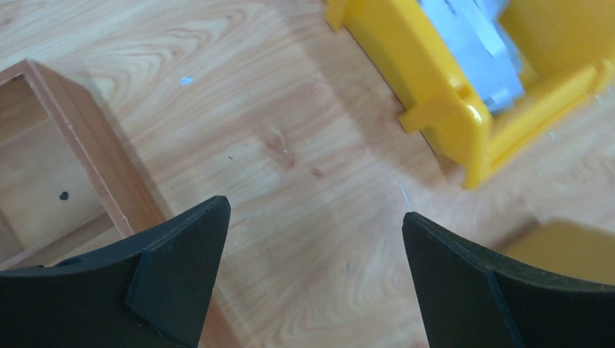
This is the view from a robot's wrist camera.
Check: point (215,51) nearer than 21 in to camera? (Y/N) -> Y
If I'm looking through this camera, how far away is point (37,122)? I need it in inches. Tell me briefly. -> 8 in, roughly.
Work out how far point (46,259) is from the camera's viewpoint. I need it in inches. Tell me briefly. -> 8 in or so.
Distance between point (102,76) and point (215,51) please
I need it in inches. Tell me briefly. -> Looks like 3 in.
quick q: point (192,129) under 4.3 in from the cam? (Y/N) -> N
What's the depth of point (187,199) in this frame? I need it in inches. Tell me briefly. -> Close to 8 in.
